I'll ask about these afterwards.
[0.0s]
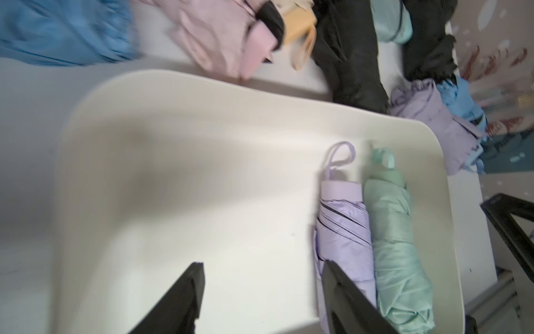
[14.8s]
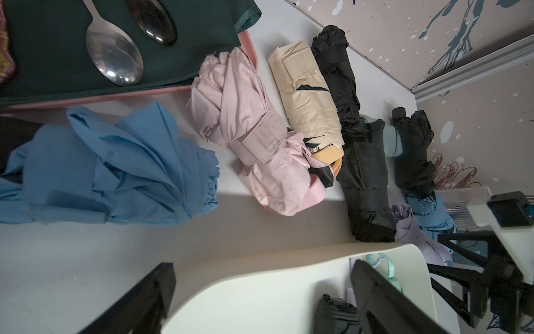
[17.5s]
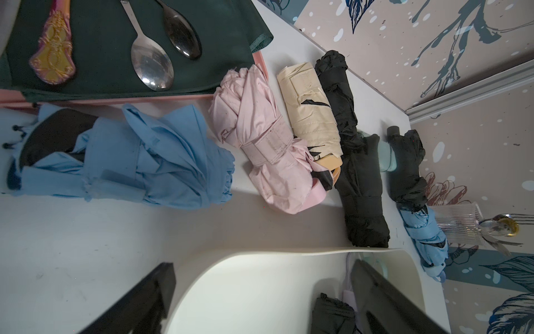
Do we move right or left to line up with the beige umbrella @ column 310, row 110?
right
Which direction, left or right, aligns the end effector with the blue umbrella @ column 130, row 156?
left
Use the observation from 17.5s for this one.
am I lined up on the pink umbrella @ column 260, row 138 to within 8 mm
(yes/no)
no
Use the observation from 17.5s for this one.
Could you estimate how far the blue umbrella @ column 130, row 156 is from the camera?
roughly 139 mm
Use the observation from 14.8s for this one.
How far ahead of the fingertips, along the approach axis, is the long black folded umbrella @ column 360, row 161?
roughly 194 mm
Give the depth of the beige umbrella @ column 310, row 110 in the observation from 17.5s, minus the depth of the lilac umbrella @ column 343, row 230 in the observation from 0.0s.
74 mm
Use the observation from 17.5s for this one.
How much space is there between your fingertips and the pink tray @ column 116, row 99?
roughly 190 mm
